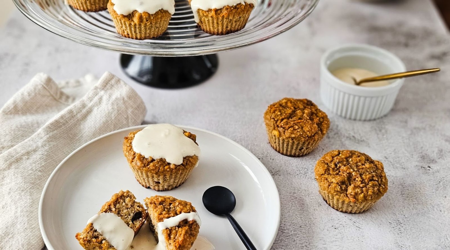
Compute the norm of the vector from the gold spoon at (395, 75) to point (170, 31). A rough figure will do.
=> 24 centimetres.
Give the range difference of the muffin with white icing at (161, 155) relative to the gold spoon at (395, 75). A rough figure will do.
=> -10 centimetres.
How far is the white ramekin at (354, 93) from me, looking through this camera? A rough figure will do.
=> 68 centimetres.
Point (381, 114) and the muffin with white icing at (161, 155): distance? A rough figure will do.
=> 26 centimetres.
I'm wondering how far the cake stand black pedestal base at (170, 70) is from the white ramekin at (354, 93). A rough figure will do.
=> 21 centimetres.
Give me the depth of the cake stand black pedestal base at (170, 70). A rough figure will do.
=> 73 centimetres.
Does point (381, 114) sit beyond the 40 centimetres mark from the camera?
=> Yes.
